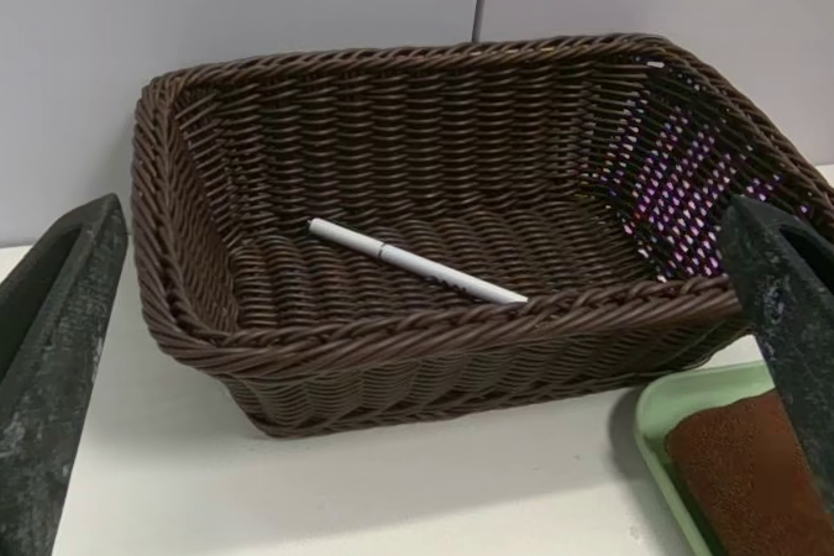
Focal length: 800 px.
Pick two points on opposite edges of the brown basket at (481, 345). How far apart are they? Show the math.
Real size ≈ 19.0 cm
Opposite edges: (475, 44), (523, 404)
Apparent size = √((523 − 475)² + (404 − 44)²) = 363 px
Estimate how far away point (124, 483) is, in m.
0.349
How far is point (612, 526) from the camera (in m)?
0.334
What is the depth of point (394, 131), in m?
0.443
